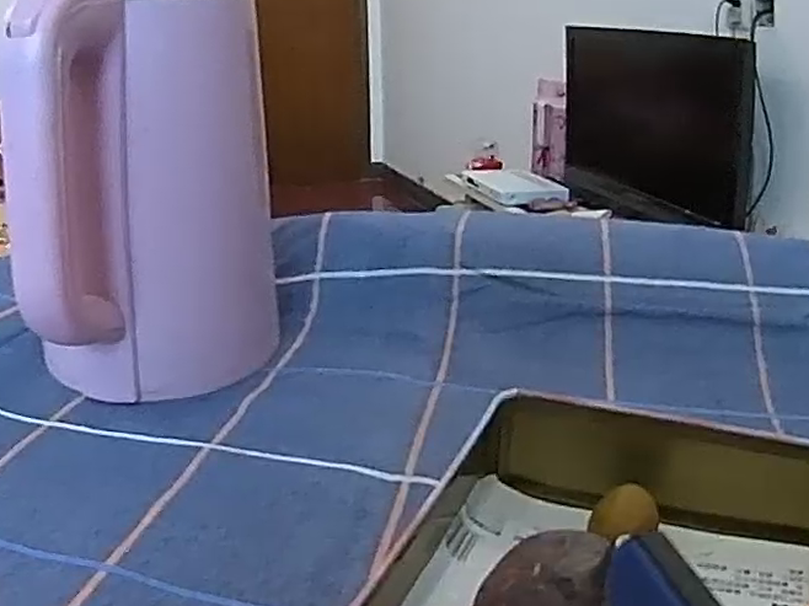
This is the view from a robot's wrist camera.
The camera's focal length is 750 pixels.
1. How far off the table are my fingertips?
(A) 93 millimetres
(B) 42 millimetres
(A)
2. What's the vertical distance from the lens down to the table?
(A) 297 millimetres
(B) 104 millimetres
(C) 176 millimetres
(C)
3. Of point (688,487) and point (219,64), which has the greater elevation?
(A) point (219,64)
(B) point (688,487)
(A)
